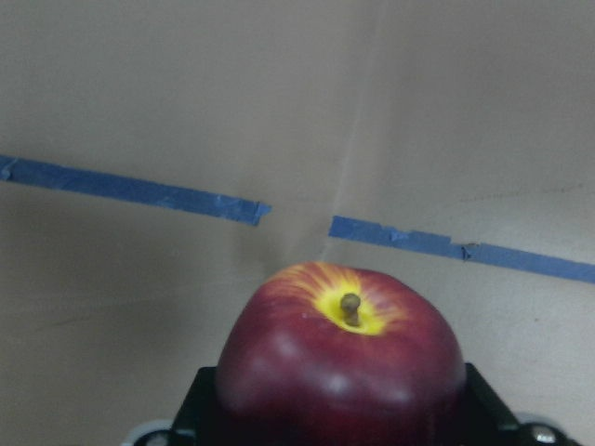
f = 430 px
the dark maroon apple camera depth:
14 centimetres.
